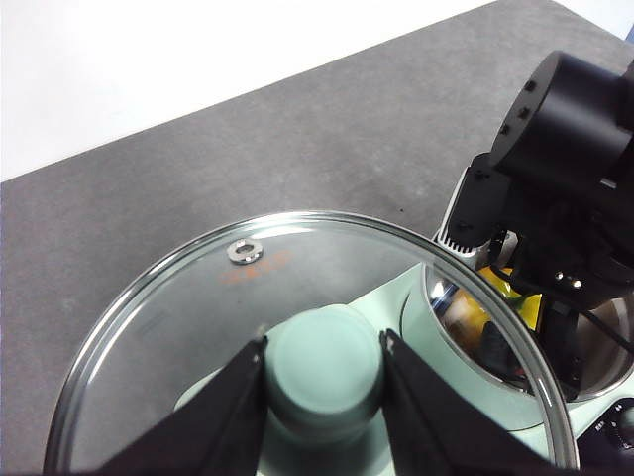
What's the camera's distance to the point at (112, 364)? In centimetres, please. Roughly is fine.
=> 15 centimetres
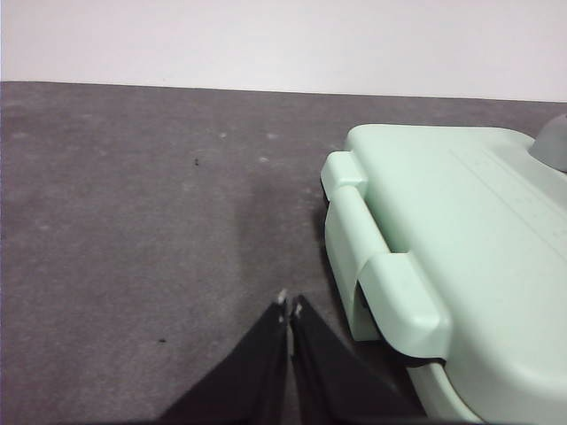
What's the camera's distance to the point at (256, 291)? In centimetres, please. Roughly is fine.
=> 29 centimetres
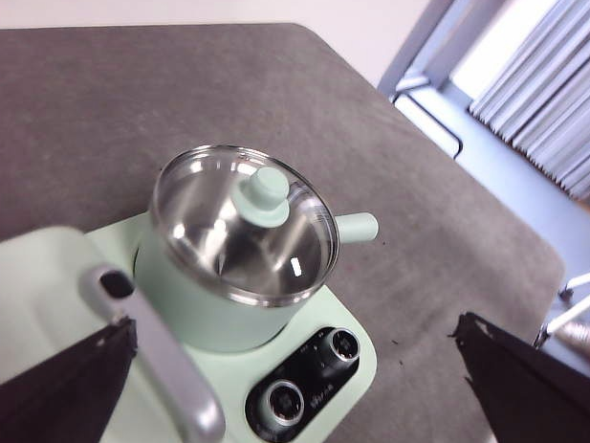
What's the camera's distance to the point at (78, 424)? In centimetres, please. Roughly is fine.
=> 10 centimetres
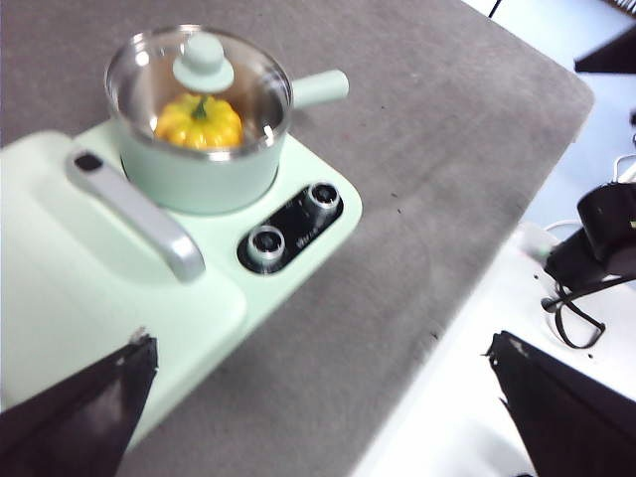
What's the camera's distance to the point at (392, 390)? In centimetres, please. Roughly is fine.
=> 44 centimetres
